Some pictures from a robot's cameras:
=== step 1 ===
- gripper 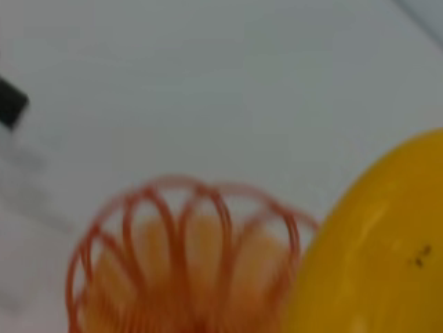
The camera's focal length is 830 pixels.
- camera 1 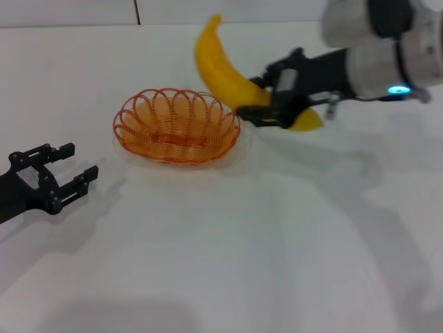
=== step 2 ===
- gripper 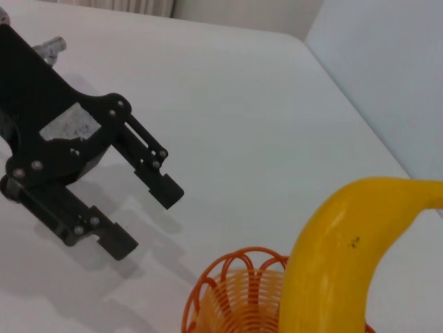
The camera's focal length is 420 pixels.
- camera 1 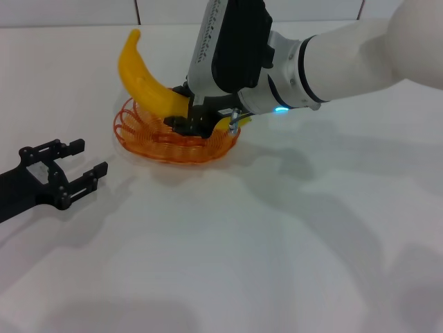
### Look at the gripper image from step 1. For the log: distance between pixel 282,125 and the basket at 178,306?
0.148 m

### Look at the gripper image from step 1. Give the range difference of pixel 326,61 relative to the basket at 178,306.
0.161 m

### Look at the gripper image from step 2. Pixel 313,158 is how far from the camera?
0.432 m

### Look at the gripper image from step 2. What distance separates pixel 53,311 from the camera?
0.251 m

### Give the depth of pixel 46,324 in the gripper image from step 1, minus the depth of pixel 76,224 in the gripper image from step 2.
0.166 m

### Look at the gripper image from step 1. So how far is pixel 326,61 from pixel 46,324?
0.254 m

